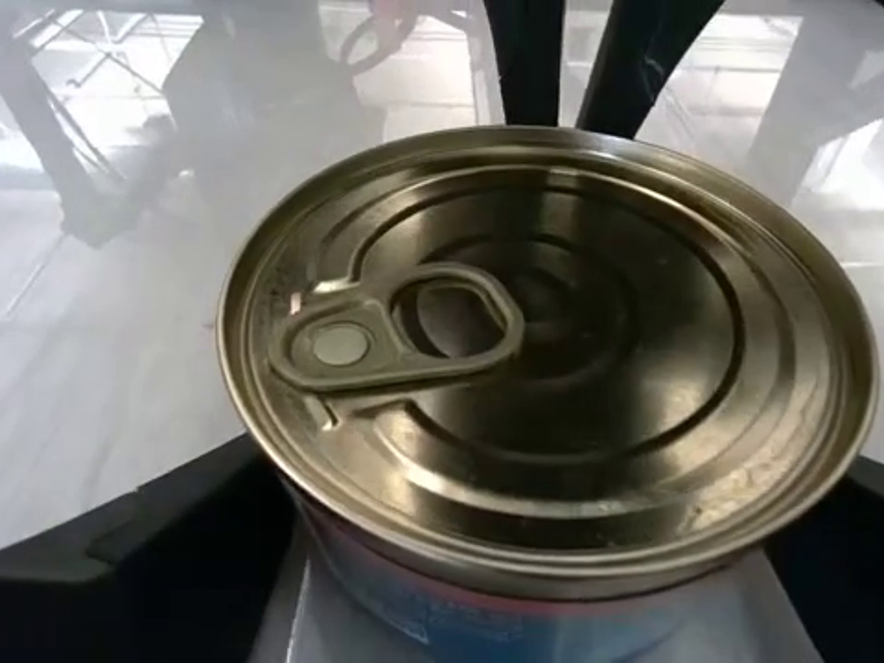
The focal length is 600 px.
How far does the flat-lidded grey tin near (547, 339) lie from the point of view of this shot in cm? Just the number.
7.9

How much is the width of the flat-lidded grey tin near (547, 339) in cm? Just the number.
8.1

